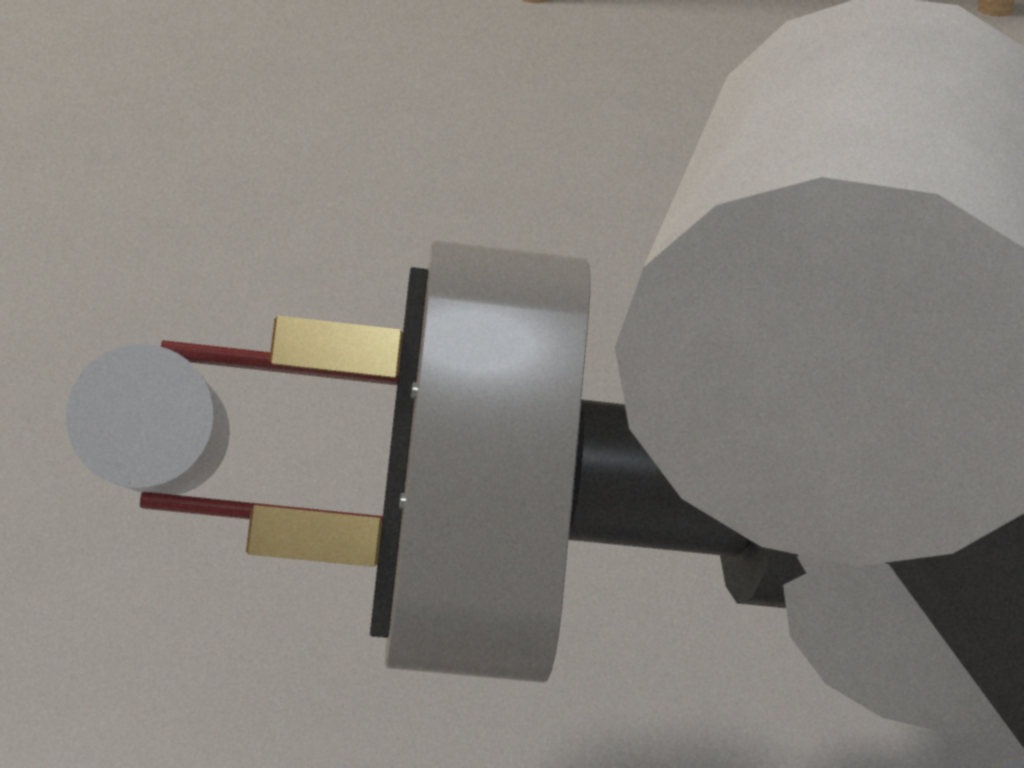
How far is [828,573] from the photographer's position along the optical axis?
42.7 centimetres

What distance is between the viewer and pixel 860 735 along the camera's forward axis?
1.733ft

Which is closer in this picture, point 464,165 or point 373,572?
point 373,572

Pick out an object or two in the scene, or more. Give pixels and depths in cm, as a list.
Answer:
- cylinder [147, 421]: 41.4 cm

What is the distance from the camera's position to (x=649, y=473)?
0.432m

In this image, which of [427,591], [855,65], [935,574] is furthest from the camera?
[427,591]

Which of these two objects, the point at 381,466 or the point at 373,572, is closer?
the point at 373,572

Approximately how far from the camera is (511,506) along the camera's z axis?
0.420 m

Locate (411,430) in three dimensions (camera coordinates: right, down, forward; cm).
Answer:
(-3.2, 1.5, 44.2)

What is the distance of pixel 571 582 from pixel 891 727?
0.467 feet

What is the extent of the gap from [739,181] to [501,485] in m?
0.159

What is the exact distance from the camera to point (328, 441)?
0.673 metres

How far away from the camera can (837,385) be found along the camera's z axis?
297 mm

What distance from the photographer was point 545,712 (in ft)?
1.758

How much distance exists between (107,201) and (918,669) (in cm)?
60.9

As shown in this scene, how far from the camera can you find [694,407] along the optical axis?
1.021 ft

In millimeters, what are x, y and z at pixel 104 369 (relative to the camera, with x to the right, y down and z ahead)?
(-121, -4, 415)

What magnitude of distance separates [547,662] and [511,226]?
0.463 meters
